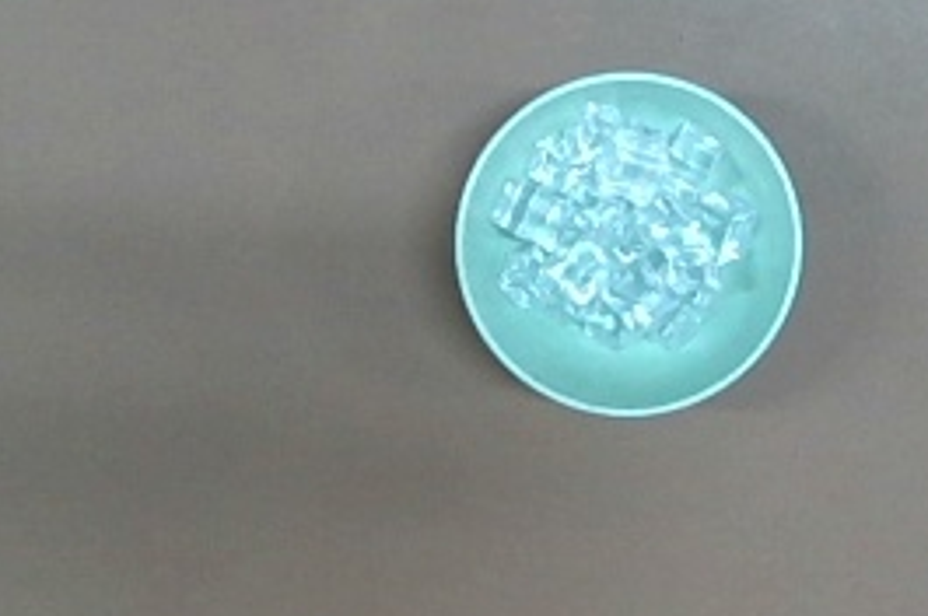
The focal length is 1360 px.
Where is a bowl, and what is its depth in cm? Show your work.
Pixel: (625, 379)
Endpoints: (456, 245), (800, 245)
Size in pixels = 800 - 456 = 344 px
True size ~ 13.7 cm
Distance from the camera = focal length * true size / size in pixels = 1360 * 13.7 / 344 = 54.2 cm
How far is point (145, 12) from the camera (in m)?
0.563
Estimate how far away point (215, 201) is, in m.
0.578
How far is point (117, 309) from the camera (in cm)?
58.8
